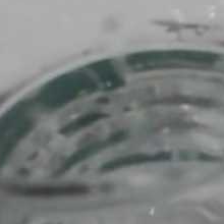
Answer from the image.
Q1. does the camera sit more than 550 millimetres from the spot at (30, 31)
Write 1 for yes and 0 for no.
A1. 0

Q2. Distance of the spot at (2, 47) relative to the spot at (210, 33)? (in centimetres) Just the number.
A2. 10.9

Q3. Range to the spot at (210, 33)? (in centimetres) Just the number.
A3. 24.3

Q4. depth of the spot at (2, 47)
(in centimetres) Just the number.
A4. 27.3

